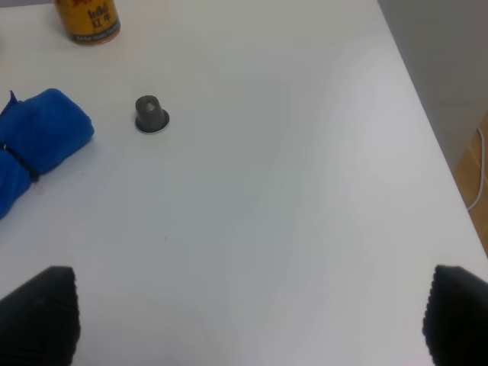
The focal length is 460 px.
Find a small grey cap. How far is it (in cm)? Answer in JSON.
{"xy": [150, 115], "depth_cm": 45.9}
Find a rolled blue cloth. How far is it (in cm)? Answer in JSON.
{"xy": [34, 146], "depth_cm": 41.7}
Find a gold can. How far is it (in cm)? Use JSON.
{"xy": [88, 20], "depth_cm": 52.6}
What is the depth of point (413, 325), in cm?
33.8
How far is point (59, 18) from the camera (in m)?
0.59
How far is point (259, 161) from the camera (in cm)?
43.7
